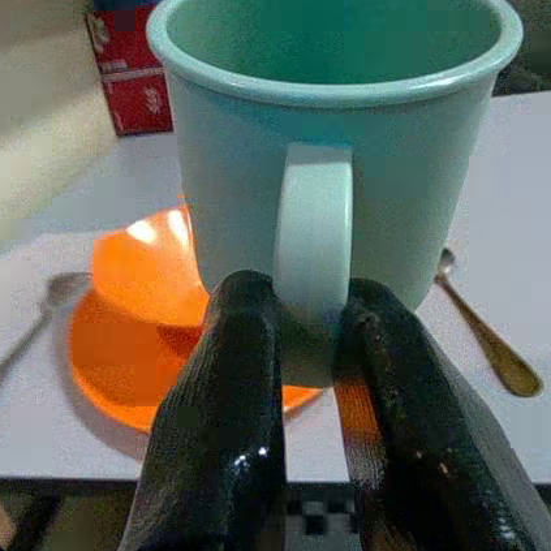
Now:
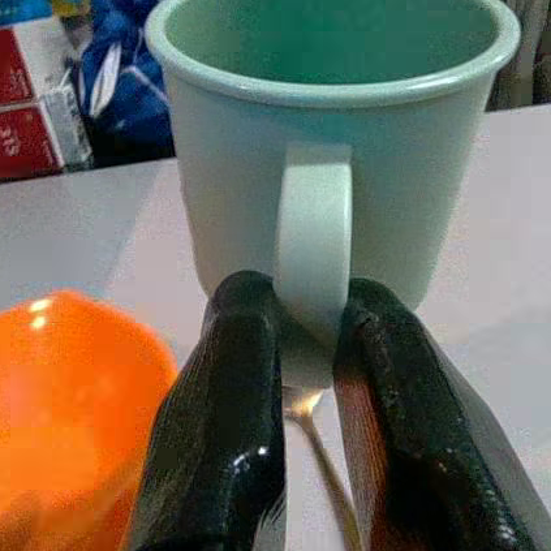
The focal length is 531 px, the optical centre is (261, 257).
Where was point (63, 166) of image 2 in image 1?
hidden
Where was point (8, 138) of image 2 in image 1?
[151, 97]
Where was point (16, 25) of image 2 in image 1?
hidden
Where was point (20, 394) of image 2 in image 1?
hidden
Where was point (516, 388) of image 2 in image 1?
out of view
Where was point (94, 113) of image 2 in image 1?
hidden
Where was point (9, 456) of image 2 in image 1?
hidden
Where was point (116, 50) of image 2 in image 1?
hidden
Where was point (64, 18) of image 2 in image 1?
out of view
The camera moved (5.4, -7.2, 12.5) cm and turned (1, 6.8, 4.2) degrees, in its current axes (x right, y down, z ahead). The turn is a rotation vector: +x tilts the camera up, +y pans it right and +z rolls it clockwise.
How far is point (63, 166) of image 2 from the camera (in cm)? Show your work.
In image 1: hidden, so can't triangulate
Depth by eye ≈ 82.8 cm
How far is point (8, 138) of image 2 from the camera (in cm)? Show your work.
In image 1: (151, 97)
Lens distortion: small
Without the rotation = (151, 97) rotated by (-1, -6.8, -4.2) degrees = (72, 113)
Disparity in x = 72 - 8 = 64 px
Pixels from centre = 72 - 261 = -189 px
Depth = (focal length × move right - pixels from centre × move ahead) / disparity = (531 × 5.4 - (-189) × 12.5) / 64 = (2867.4 - (-2362.5)) / 64 = 5229.9 / 64 = 81.7 cm
